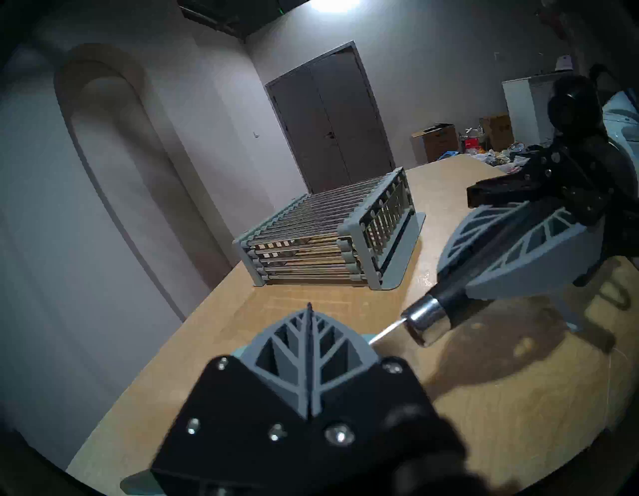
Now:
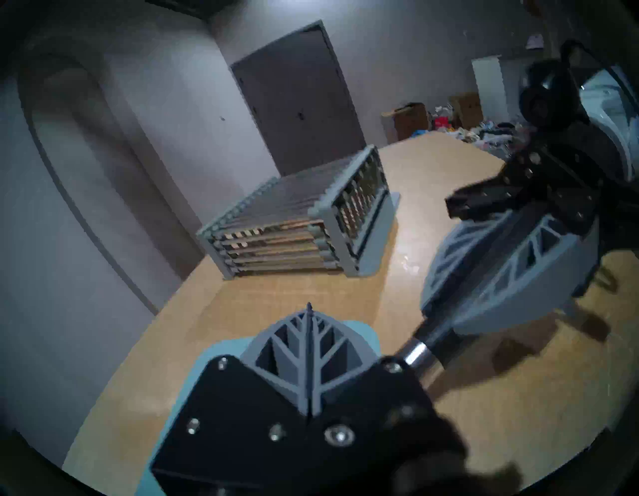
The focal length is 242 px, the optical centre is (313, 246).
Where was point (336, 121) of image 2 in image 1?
[366, 141]
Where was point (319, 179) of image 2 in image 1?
[348, 197]
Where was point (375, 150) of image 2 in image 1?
[402, 172]
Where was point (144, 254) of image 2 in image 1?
[175, 260]
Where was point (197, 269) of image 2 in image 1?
[229, 276]
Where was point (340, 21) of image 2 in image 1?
[372, 42]
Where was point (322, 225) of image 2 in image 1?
[349, 240]
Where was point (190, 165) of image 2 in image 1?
[224, 179]
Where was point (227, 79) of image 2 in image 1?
[262, 97]
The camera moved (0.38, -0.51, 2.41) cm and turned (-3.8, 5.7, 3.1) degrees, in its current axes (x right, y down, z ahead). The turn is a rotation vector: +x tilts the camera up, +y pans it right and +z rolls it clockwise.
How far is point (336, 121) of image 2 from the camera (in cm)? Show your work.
Match in image 1: (366, 141)
Lens distortion: small
Corrected for the turn = (366, 141) rotated by (3.8, -5.7, -3.1) degrees = (336, 121)
Parallax in x = 336 - 336 = 0 px, too small to triangulate
Estimated depth ≈ 368.0 cm
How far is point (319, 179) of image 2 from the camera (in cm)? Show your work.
Match in image 1: (348, 197)
Lens distortion: small
Corrected for the turn = (348, 197) rotated by (3.8, -5.7, -3.1) degrees = (321, 179)
Parallax in x = 321 - 319 = 2 px, too small to triangulate
Estimated depth ≈ 35.6 cm
